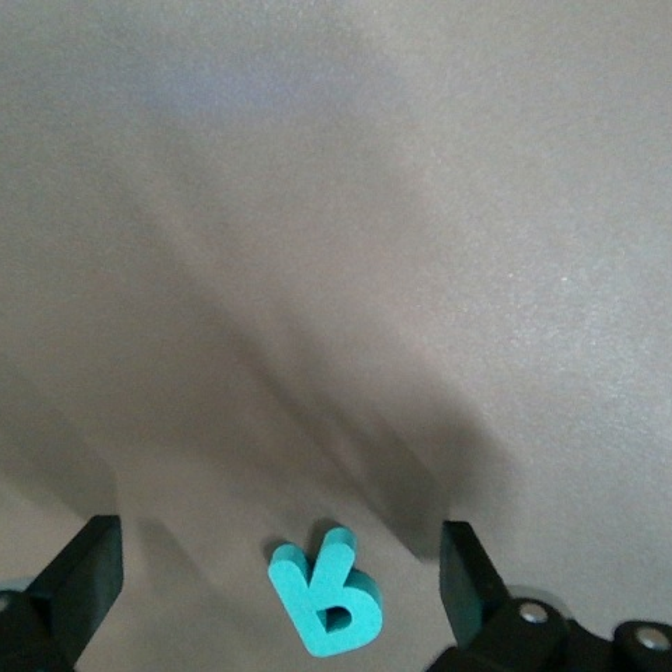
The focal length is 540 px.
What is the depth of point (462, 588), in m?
0.127
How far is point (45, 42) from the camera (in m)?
0.128
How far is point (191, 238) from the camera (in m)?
0.136
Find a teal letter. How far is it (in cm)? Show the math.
Pixel: (332, 605)
Endpoints: (287, 611), (366, 575)
Size in the image = sqrt((366 - 287)^2 + (611 - 575)^2) = 87 px
Actual size ≈ 2.4 cm
Depth = focal length * actual size / size in the image = 540 * 2.4 / 87 = 14.9 cm
